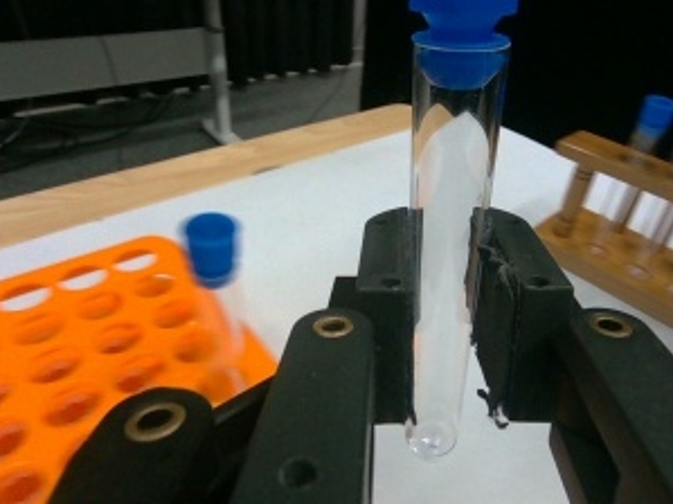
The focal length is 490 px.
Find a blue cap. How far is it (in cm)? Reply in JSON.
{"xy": [212, 228], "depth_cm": 14.5}
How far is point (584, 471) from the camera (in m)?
0.066
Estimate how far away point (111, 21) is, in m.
1.717
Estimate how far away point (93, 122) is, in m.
1.808
